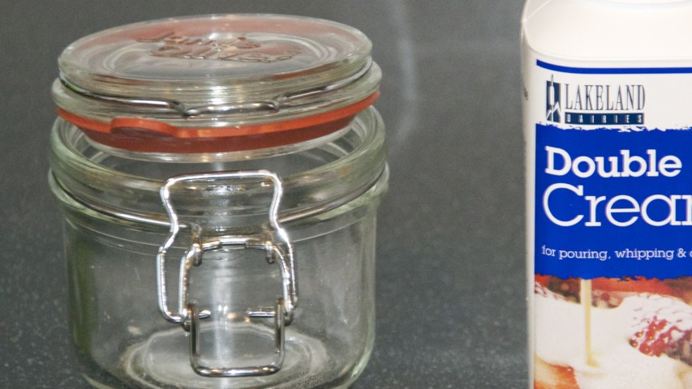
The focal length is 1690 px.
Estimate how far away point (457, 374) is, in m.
0.45
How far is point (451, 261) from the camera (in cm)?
52.0
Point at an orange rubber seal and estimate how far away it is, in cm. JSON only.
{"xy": [212, 136], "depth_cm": 39.9}
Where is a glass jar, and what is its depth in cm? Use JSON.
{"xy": [219, 214], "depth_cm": 41.7}
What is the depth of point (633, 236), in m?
0.40
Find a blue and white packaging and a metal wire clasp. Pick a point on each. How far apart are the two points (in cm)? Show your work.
Blue and white packaging: pixel (647, 171), depth: about 39.5 cm
Metal wire clasp: pixel (195, 258), depth: about 41.0 cm
Difference across the image: about 11.0 cm
Depth difference = 41.0 - 39.5 = 1.5 cm
Straight-line distance = sqrt(difference across the image^2 + depth difference^2) = sqrt(11.0^2 + 1.5^2) = 11.1 cm
